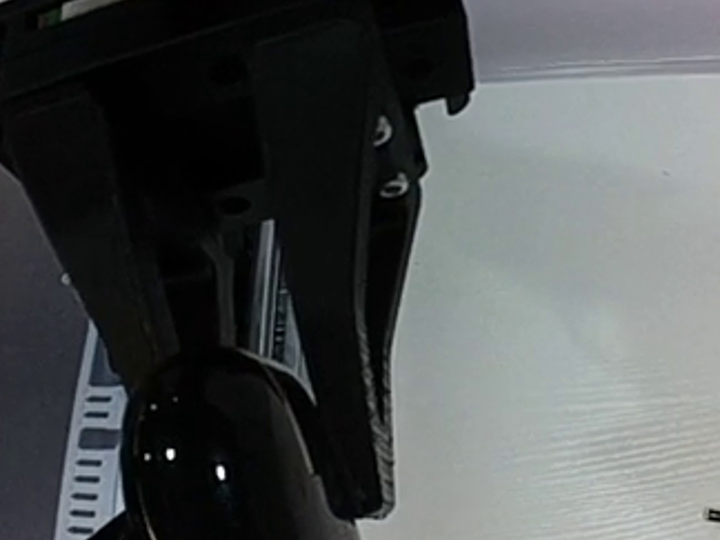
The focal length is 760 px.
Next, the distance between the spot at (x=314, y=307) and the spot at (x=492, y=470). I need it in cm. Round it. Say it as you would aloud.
thirty-four centimetres

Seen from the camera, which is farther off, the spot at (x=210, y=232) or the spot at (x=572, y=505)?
the spot at (x=572, y=505)

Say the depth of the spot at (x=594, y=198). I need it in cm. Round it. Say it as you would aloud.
fifty-one centimetres

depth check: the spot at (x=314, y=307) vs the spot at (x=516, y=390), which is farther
the spot at (x=516, y=390)

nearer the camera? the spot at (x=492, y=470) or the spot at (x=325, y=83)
the spot at (x=325, y=83)

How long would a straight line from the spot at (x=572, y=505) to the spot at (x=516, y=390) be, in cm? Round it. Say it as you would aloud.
eight centimetres

